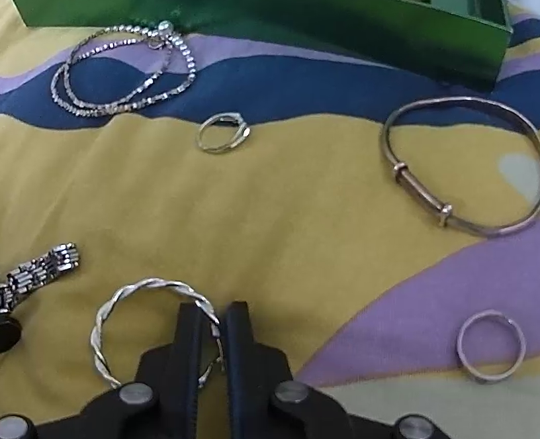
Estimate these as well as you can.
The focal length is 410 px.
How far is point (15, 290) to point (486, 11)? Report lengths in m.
0.256 meters.
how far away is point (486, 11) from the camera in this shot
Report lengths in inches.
7.0 inches.
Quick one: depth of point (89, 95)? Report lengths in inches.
6.8 inches.
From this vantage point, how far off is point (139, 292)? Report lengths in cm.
11.8 centimeters.
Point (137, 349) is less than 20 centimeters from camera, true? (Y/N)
Y.
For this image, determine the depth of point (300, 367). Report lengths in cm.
10.0 centimeters.
